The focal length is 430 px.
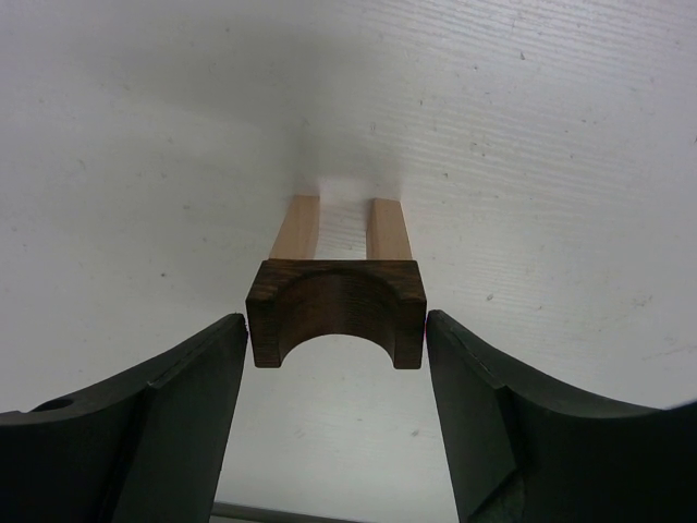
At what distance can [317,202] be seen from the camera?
0.226 m

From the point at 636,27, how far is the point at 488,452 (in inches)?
8.05

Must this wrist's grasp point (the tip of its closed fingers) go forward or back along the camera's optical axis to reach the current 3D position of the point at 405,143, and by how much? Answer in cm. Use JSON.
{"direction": "forward", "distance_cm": 6.8}

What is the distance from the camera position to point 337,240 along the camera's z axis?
0.243m

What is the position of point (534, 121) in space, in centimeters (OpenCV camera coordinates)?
(9.0, -7.0, 21.1)

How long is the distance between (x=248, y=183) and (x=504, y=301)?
0.164 meters

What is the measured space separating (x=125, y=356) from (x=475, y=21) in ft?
0.937

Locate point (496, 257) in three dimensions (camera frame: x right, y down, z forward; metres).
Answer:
(0.083, -0.004, 0.246)

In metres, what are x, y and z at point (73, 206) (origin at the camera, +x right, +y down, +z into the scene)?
(-0.154, -0.032, 0.237)

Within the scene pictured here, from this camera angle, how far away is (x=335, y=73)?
202 mm

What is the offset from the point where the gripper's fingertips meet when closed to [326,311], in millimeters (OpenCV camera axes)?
(-4, -2, 9)

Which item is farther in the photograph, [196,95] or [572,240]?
[572,240]

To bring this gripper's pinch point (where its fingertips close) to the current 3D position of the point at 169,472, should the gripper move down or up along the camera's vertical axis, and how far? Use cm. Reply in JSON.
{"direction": "down", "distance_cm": 2.3}

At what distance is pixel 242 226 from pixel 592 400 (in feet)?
0.662

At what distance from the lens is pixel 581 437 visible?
0.050 m

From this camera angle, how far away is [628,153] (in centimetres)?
21.6

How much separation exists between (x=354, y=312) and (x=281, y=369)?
0.495 ft

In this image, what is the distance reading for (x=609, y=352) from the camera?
0.276 metres

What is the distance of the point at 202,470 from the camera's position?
0.105m

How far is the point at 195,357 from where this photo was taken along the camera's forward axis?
10.1 centimetres

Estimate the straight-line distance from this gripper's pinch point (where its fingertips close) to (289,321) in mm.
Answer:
17

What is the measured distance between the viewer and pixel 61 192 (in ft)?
0.767

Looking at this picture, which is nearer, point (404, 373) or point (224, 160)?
point (224, 160)

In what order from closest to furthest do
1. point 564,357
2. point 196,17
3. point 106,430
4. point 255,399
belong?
1. point 106,430
2. point 196,17
3. point 564,357
4. point 255,399

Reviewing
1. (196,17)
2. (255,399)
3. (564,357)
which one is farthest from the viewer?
(255,399)

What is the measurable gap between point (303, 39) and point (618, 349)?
262 mm

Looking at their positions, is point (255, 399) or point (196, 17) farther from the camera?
point (255, 399)
